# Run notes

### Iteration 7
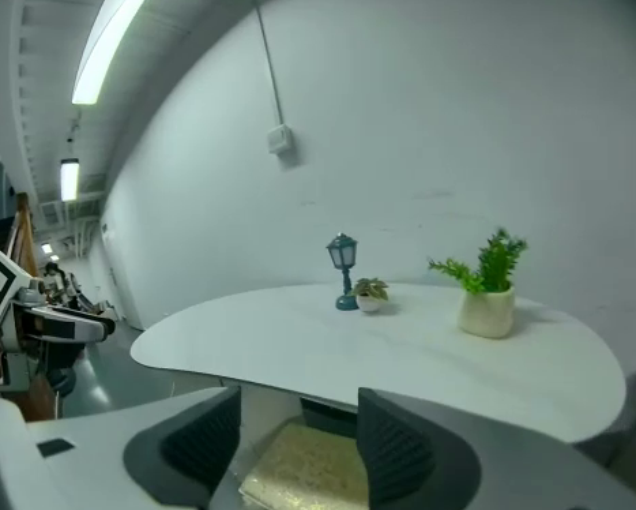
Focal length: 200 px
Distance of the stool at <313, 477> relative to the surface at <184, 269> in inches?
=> Roughly 60.0 in.
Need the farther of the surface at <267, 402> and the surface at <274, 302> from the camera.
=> The surface at <274, 302>.
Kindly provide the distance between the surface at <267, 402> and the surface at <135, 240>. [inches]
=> Roughly 96.9 in.

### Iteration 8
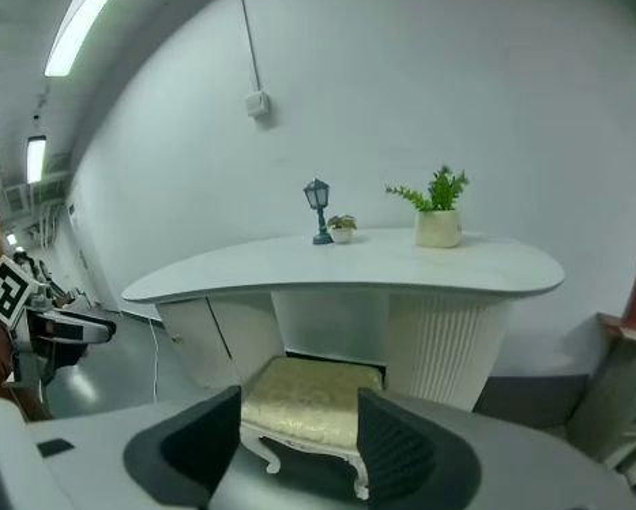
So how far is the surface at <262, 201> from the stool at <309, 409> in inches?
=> Roughly 34.3 in.
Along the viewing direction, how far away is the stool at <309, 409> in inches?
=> Roughly 16.5 in.
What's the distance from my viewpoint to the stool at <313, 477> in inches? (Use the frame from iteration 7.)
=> Roughly 12.7 in.
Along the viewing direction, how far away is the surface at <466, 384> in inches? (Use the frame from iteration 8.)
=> Roughly 14.7 in.
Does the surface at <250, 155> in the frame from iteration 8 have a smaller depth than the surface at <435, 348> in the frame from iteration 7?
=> No.
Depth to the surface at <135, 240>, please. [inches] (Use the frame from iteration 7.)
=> Roughly 73.3 in.
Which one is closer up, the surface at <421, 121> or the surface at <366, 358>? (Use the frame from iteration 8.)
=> The surface at <421, 121>.
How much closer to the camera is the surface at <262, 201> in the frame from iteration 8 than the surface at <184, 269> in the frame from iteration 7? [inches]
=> 16.2 in.
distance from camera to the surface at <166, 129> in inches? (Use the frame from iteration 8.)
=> Roughly 40.4 in.
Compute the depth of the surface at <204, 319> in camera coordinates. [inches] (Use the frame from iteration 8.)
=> Roughly 20.2 in.
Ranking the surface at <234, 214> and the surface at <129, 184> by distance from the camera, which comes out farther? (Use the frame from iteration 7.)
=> The surface at <129, 184>.
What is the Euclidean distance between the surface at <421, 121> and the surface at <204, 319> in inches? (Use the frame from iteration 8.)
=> Roughly 38.4 in.
